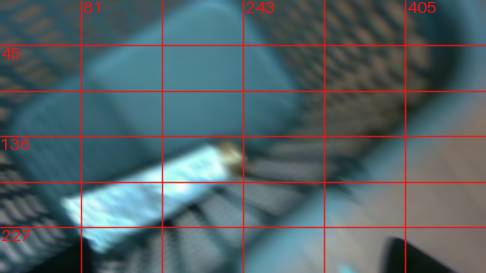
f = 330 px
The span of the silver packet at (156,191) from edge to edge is 6.4 centimeters.
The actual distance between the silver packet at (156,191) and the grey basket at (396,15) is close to 31.1 centimeters.
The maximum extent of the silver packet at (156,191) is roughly 22.0 centimeters.
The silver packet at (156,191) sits 40.2 centimeters from the camera.
